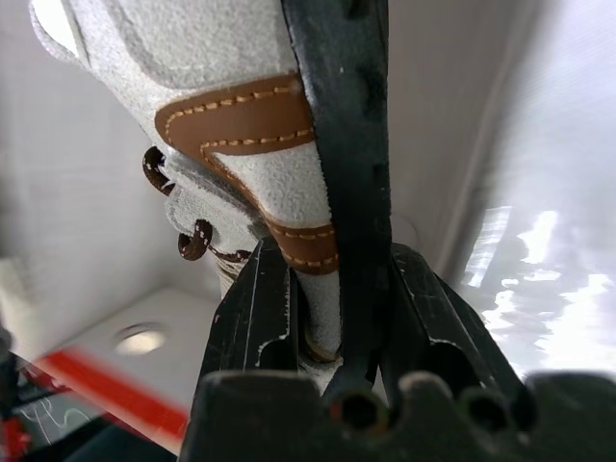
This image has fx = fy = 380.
The camera sees the point at (423,287) at a depth of 7.2 cm.
Measured from the camera, the point at (52,259) is 33.7 cm away.
Looking through the camera, the point at (309,78) is about 5.6 cm away.
The estimated distance from the point at (309,78) to the point at (52,259) is 36.4 cm.
Seen from the camera, the point at (264,42) lies at a depth of 5.5 cm.
The distance from the camera to the point at (376,296) is 7.3 cm.
Judging by eye, the point at (152,85) is 6.3 cm from the camera.
